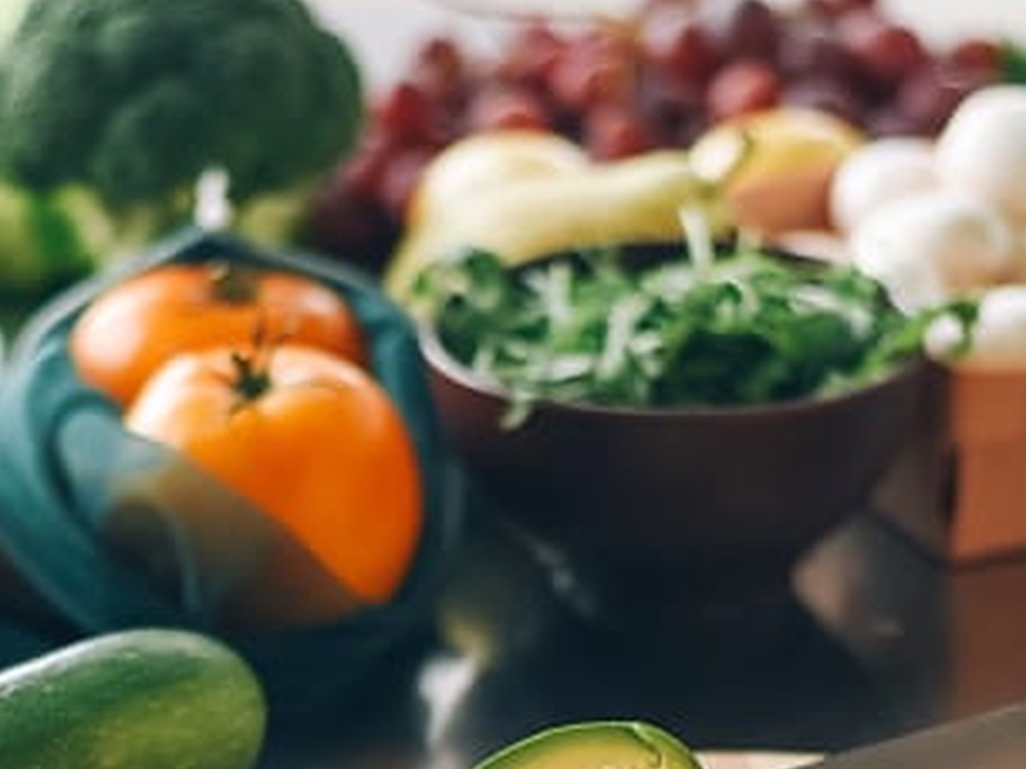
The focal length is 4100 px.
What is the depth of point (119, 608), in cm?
120.3
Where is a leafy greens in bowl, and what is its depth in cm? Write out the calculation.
Location: (669, 325)
Endpoints: (433, 325), (926, 332)
Apparent size = √((926 − 433)² + (332 − 325)²) = 493 px
Physical size ≈ 14.8 cm
Depth = focal length × physical size / apparent size = 4100 × 14.8 / 493 = 123.1 cm
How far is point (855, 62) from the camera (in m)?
1.551
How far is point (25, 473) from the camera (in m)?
1.219
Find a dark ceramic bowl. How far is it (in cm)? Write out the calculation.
Location: (673, 490)
Endpoints: (477, 483), (875, 483)
Apparent size = 875 − 477 = 398 px
Physical size ≈ 11.8 cm
Depth = focal length × physical size / apparent size = 4100 × 11.8 / 398 = 121.6 cm
